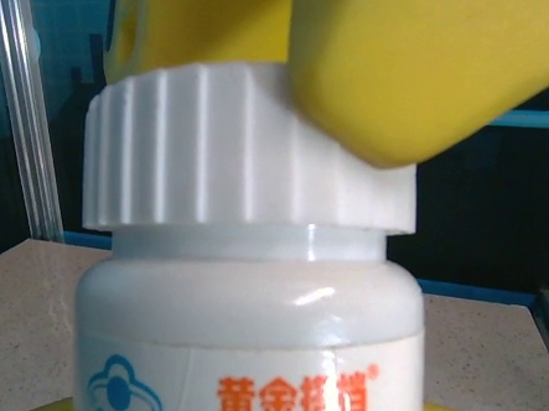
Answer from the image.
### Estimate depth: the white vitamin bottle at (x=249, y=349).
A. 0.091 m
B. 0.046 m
B. 0.046 m

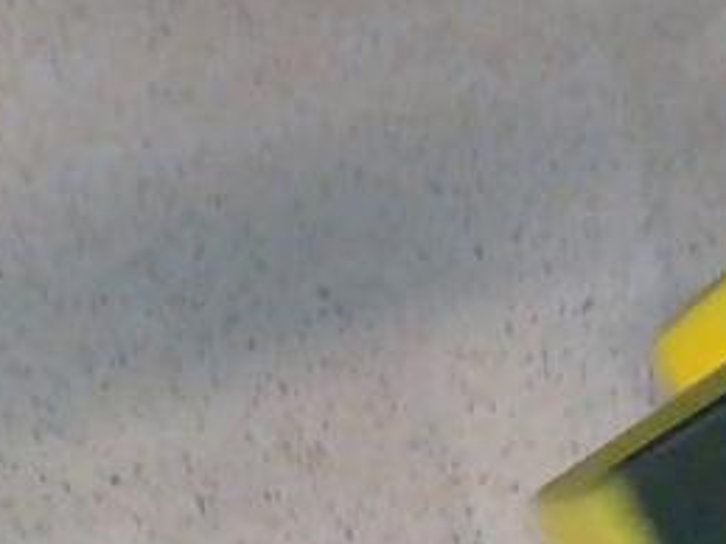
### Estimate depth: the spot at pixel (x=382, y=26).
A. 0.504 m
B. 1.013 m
A. 0.504 m

